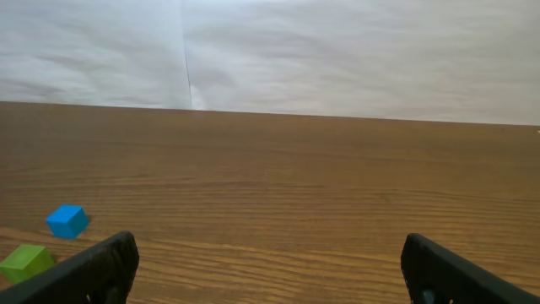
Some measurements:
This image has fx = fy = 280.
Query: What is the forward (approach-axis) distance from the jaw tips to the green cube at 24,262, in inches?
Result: Approximately 4 inches.
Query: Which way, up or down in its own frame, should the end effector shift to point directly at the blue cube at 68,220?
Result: Down.
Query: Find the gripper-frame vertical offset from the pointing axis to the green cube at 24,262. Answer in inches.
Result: Down 5 inches.
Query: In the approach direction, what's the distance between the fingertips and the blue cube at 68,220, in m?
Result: Approximately 0.16 metres.
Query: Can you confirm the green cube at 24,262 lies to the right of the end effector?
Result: No.
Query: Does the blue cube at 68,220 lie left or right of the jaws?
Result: Left.
